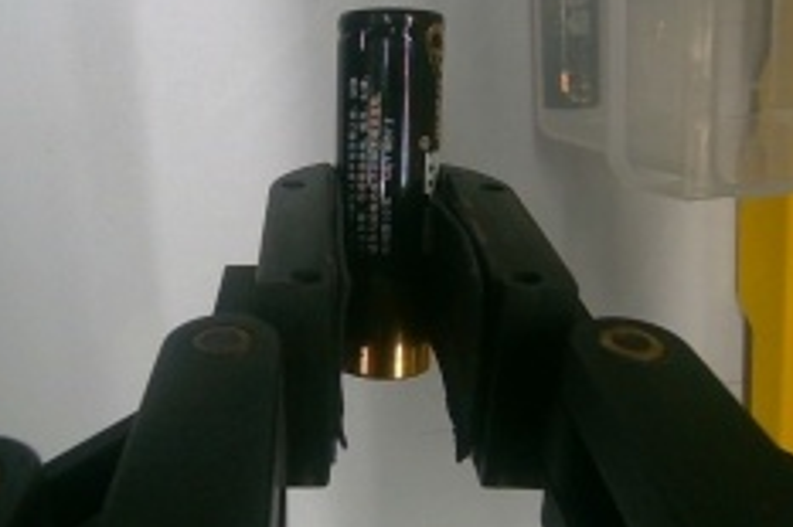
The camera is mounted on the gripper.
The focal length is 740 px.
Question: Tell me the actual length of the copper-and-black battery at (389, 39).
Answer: ~0.050 m

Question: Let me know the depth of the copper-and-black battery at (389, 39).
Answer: ~0.096 m

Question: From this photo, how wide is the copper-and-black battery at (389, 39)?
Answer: ~0.012 m

